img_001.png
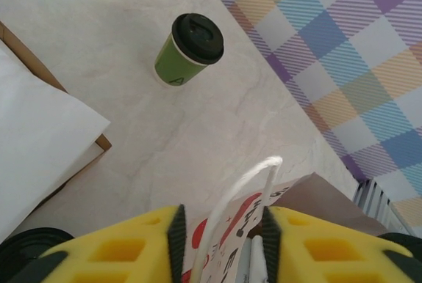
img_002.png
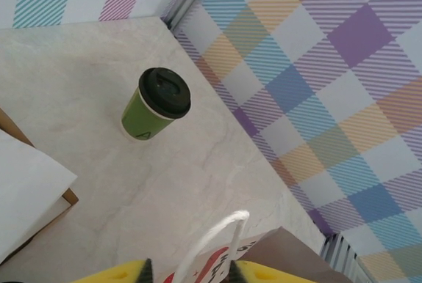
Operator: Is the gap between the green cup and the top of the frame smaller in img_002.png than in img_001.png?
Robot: no
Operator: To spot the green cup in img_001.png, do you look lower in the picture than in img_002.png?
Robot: no
